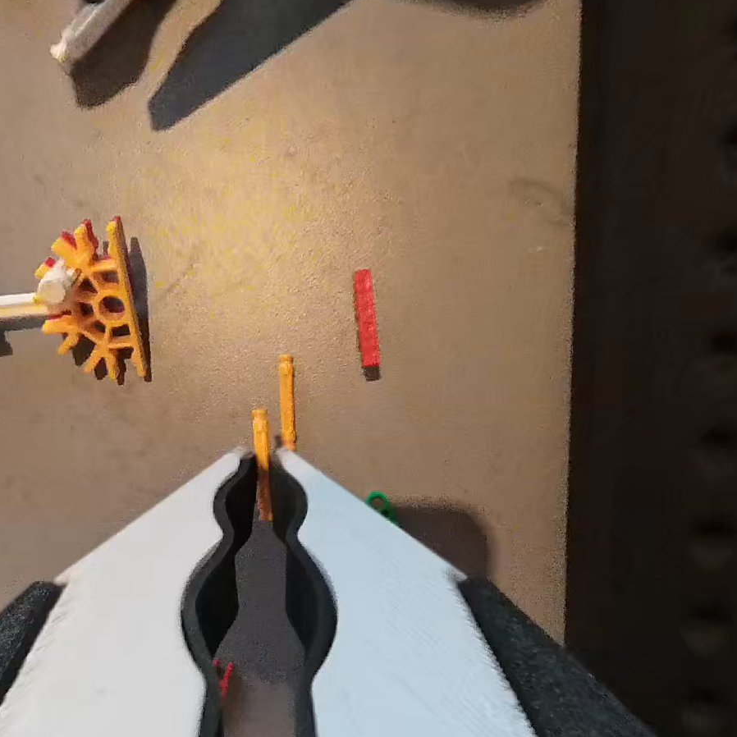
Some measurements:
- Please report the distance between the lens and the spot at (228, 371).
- 182 millimetres
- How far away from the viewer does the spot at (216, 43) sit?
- 186 millimetres
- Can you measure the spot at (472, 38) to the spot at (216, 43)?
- 63 millimetres
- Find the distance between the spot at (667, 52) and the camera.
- 175 millimetres
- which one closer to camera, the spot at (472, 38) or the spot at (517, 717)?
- The spot at (517, 717)
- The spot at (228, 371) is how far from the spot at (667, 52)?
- 121 millimetres
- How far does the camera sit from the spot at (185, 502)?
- 109 millimetres
